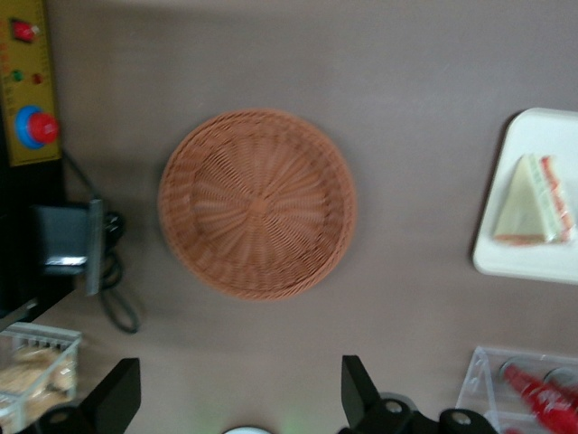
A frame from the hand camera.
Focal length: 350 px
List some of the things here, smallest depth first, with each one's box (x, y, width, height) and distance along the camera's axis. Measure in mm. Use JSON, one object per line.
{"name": "yellow control box", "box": [0, 0, 61, 166], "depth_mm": 471}
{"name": "wrapped sandwich", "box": [494, 154, 81, 92], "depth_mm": 509}
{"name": "white tray", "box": [473, 108, 105, 176], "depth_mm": 532}
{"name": "round wicker basket", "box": [159, 109, 198, 191], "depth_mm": 564}
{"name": "red bottle", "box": [501, 363, 77, 71], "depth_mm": 573}
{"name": "clear plastic bin", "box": [0, 323, 81, 111], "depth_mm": 615}
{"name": "packaged bread", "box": [14, 347, 63, 45], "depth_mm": 625}
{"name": "clear plastic bin", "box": [456, 347, 122, 87], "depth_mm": 670}

